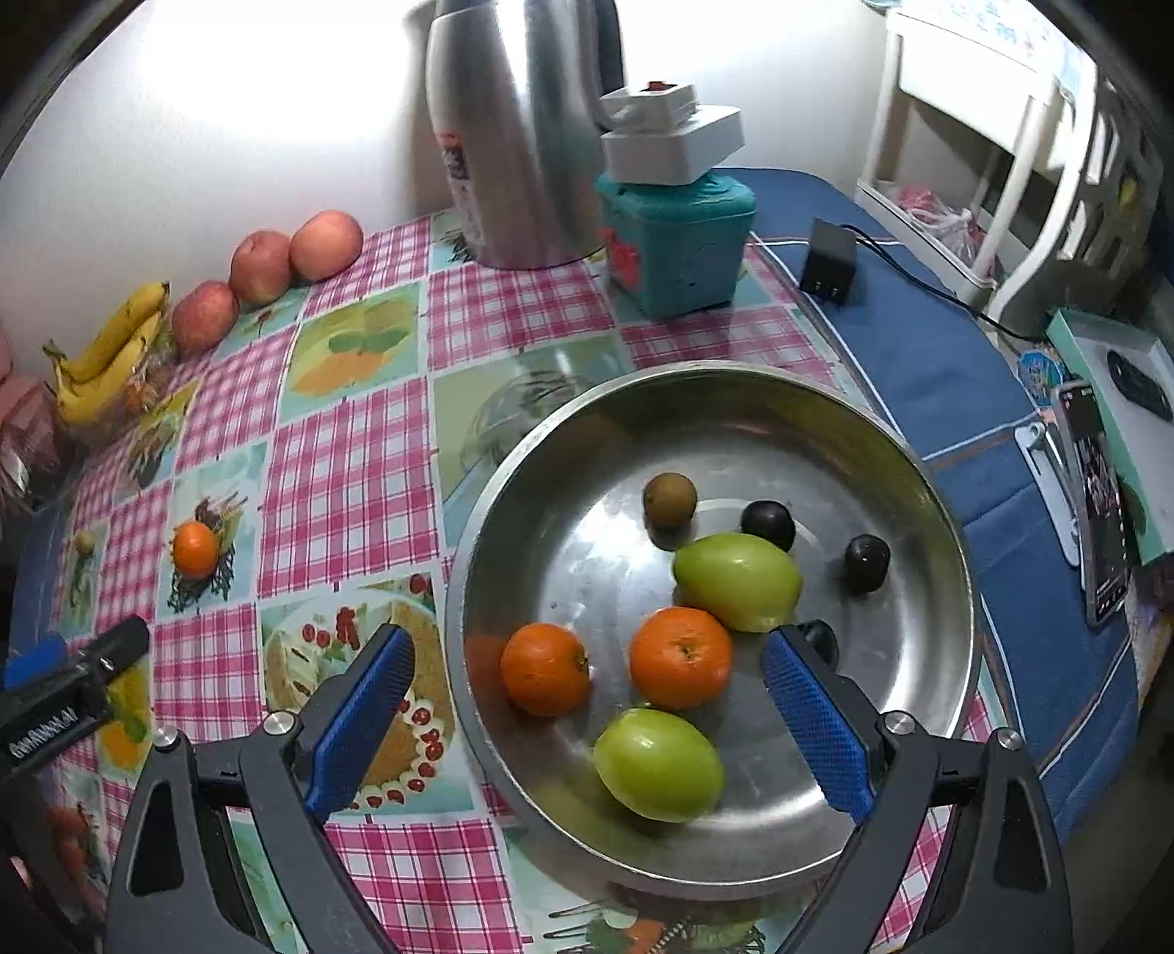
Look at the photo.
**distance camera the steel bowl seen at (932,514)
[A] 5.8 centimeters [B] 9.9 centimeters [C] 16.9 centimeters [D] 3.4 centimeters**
[C]

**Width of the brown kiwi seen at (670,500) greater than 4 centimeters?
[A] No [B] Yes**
[A]

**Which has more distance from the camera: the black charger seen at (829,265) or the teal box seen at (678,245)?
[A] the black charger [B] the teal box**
[A]

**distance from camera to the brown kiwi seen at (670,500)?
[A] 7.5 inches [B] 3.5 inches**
[A]

